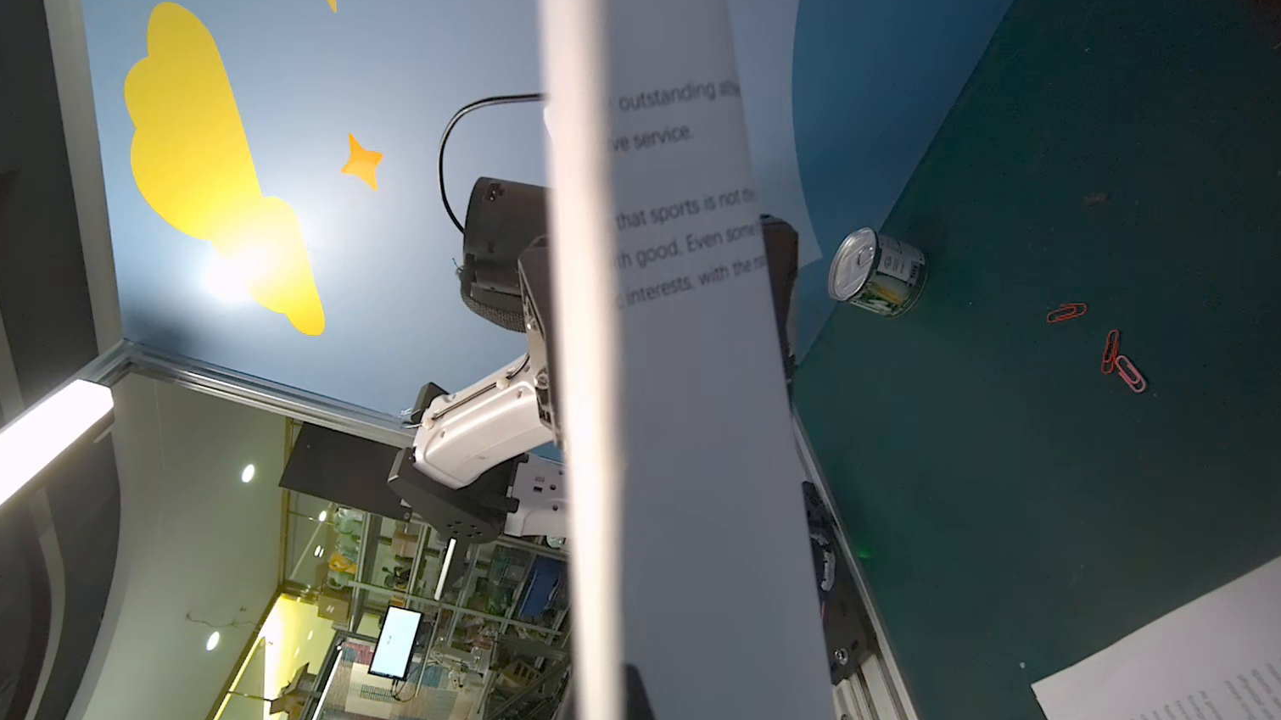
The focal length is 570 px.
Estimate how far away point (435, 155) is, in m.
0.714
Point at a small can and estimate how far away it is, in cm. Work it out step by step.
Pixel: (877, 269)
Edges: (833, 258), (923, 287)
Size in pixels = √((923 − 833)² + (287 − 258)²) = 95 px
Actual size ≈ 9.4 cm
Depth = focal length × actual size ÷ size in pixels = 570 × 9.4 ÷ 95 = 56.4 cm
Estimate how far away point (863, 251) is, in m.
0.592
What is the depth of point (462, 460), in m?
0.509
